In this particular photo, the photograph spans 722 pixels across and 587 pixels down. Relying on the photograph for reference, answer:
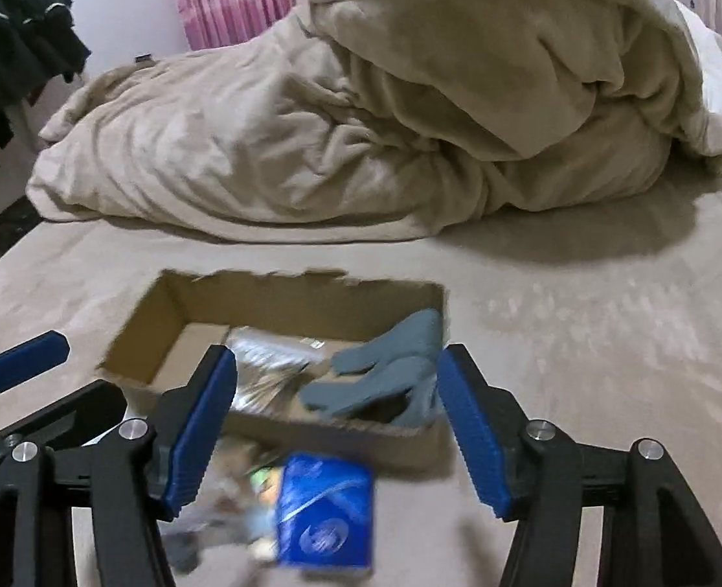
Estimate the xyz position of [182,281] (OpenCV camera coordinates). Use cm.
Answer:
(-16.4, -0.8, 34.4)

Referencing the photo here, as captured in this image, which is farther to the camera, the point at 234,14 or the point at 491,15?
the point at 234,14

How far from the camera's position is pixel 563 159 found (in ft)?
1.297

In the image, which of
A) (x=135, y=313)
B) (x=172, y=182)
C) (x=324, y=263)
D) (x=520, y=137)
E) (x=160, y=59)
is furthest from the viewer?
(x=160, y=59)

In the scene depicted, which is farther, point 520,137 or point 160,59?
point 160,59

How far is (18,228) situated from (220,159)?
55.23 inches

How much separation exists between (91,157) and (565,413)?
2.509ft

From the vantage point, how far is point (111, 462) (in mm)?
65

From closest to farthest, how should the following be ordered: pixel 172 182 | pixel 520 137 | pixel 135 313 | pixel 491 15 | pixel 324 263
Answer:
pixel 491 15 → pixel 135 313 → pixel 520 137 → pixel 324 263 → pixel 172 182

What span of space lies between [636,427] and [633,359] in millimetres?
66

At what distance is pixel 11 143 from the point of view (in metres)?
1.204

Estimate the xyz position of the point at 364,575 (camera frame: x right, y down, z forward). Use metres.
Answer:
(0.005, 0.176, 0.203)

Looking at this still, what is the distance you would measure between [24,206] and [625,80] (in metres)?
2.025

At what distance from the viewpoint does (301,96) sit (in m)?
0.403

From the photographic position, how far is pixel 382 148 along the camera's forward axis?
43.5 cm

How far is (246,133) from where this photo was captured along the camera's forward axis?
40.9 centimetres

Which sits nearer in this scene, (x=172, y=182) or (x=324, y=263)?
(x=324, y=263)

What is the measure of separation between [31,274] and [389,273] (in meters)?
0.618

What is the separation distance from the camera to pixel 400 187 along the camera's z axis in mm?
435

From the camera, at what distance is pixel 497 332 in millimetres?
328

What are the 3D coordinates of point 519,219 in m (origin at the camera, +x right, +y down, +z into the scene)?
(0.189, -0.084, 0.442)

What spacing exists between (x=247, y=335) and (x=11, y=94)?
1683 mm

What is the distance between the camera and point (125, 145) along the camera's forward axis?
1.740 feet
